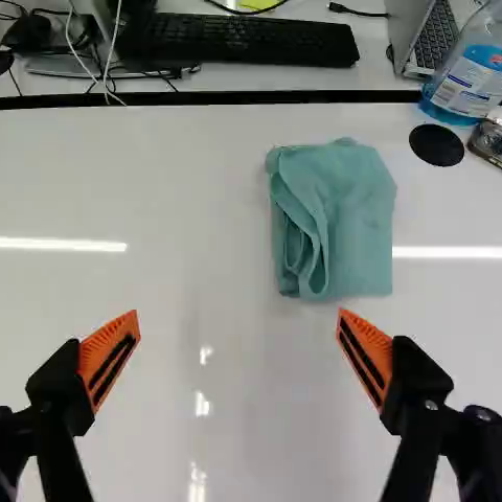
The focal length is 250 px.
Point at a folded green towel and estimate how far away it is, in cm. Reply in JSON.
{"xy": [335, 222], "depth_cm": 33.7}
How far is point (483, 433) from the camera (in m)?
0.09
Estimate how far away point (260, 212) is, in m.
0.37
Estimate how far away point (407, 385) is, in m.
0.11
